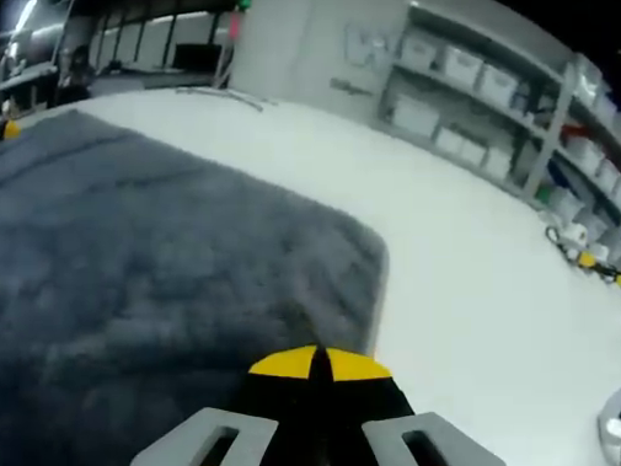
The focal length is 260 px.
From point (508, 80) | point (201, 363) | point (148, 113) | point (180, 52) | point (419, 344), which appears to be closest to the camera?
point (201, 363)

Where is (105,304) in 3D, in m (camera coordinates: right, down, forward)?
(-0.107, 0.038, 0.102)

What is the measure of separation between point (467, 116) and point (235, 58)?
254.1 cm

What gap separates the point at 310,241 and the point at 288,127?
1.455 feet

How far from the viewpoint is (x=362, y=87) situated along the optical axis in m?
2.309

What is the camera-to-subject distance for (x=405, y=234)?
0.855 ft

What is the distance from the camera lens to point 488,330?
16.4cm

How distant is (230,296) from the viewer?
132mm

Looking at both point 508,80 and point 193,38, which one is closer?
point 508,80

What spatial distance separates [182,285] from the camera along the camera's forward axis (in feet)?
0.426

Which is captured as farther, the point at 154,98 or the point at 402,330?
the point at 154,98

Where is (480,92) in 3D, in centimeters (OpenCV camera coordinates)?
(129.8, -106.8, 147.5)

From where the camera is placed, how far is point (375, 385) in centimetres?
7.7

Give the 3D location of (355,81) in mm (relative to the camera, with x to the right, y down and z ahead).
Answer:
(460, -1529, 2301)

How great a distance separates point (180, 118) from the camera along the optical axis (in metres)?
0.439

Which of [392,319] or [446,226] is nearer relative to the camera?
[392,319]

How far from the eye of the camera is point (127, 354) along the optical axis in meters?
0.087

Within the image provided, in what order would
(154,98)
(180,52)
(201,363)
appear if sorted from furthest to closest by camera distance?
(180,52), (154,98), (201,363)

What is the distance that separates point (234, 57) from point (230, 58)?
0.101m

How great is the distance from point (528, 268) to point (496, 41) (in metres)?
2.161

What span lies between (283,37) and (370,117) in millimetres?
1274

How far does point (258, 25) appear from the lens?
6.964ft

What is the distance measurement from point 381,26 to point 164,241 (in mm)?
2859
